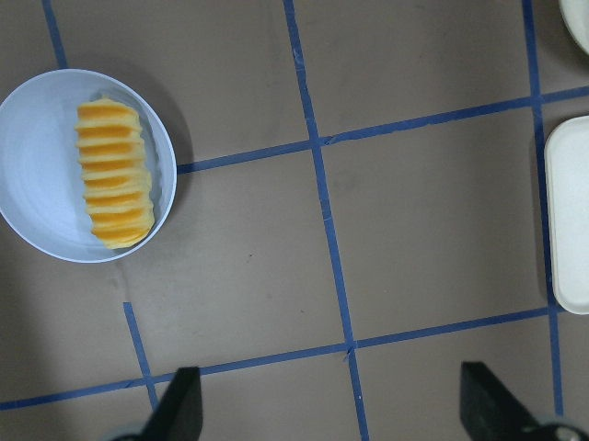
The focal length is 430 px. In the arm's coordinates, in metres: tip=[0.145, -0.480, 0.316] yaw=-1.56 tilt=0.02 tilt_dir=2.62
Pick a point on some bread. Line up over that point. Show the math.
Bread: pixel (115, 175)
Where the gripper would land: (310, 236)
Error right in the picture ≈ -0.193 m
Error up in the picture ≈ 0.073 m
Picture right, in the arm's axes = (cos(yaw), sin(yaw)) = (cos(-1.56), sin(-1.56)) = (0.011, -1.000)
Picture up, in the arm's axes = (-sin(yaw), cos(yaw)) = (1.000, 0.011)
Move = error right × picture right + error up × picture up = -0.193 × (0.011, -1.000) + 0.073 × (1.000, 0.011) = (0.071, 0.194) m
Goal = tip + move = (0.145, -0.480) + (0.071, 0.194) = (0.216, -0.286) m
Distance to move = √(0.071² + 0.194²) = 0.207 m
Lined up before the move (within 0.02 m)? 0.207 ≥ 0.02, so no
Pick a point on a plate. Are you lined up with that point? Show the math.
Plate: pixel (41, 186)
Where the gripper would land: (310, 236)
Error right in the picture ≈ -0.292 m
Error up in the picture ≈ 0.062 m
Picture right, in the arm's axes = (cos(yaw), sin(yaw)) = (cos(-1.56), sin(-1.56)) = (0.011, -1.000)
Picture up, in the arm's axes = (-sin(yaw), cos(yaw)) = (1.000, 0.011)
Move = error right × picture right + error up × picture up = -0.292 × (0.011, -1.000) + 0.062 × (1.000, 0.011) = (0.059, 0.293) m
Goal = tip + move = (0.145, -0.480) + (0.059, 0.293) = (0.204, -0.187) m
Distance to move = √(0.059² + 0.293²) = 0.299 m
Lined up (within 0.02 m)? 0.299 ≥ 0.02, so no
